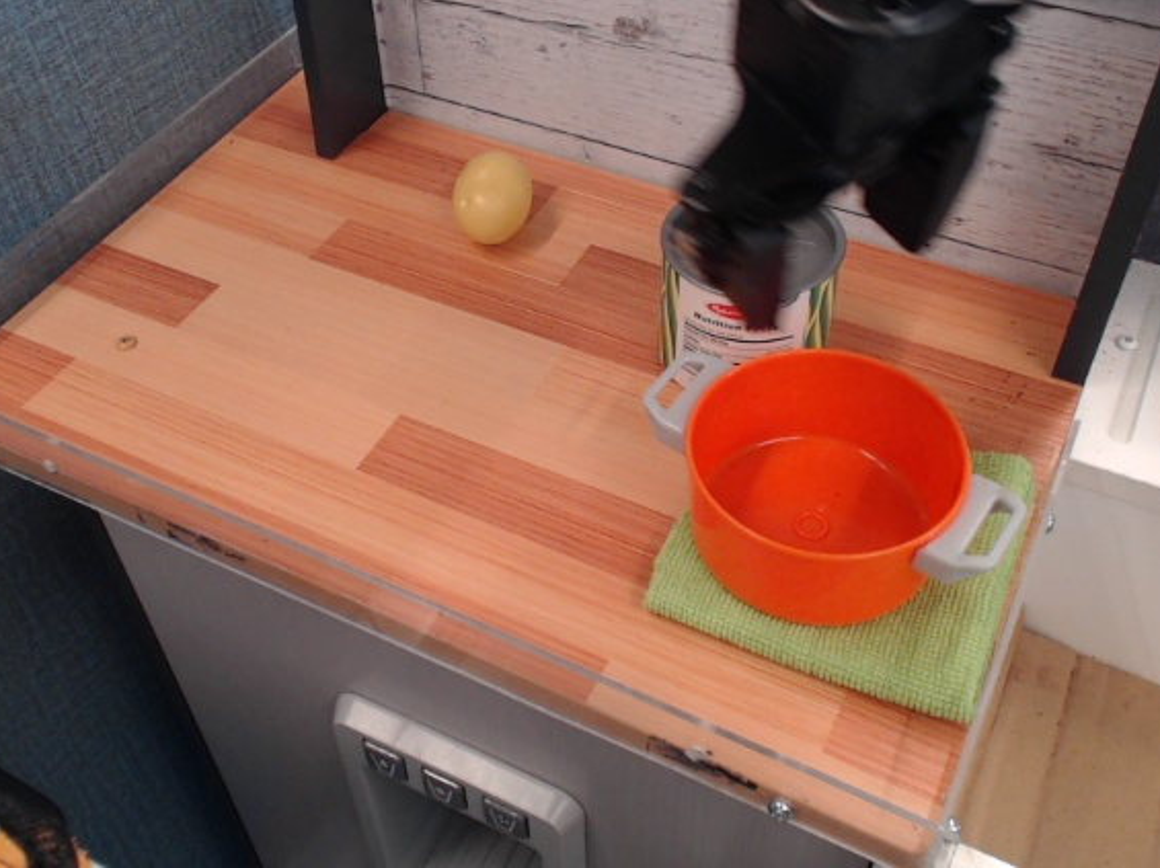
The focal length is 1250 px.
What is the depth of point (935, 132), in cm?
34.6
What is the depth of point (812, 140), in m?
0.321
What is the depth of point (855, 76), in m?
0.297
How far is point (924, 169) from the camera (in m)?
0.359
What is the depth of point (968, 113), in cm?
34.3
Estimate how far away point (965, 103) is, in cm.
34.5
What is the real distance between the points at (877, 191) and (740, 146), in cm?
8.3
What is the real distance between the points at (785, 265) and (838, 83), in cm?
5.6
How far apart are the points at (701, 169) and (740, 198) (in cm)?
1.5
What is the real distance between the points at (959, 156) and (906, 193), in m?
0.027
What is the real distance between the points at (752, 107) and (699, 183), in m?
0.030
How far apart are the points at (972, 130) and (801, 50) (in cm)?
6.4
